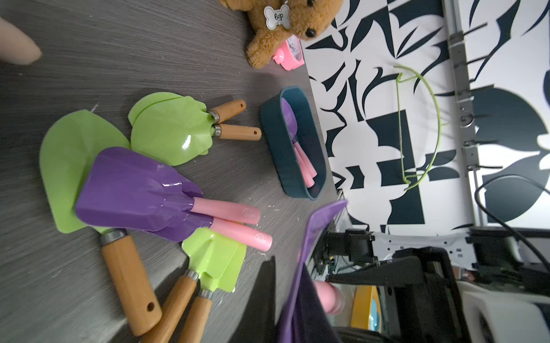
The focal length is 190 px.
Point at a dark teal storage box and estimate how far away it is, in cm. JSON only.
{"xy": [273, 125], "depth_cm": 38.7}
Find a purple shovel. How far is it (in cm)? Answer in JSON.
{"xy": [136, 194], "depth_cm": 18.1}
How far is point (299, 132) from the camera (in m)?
0.532
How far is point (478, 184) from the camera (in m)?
0.622
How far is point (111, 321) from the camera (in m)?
0.171
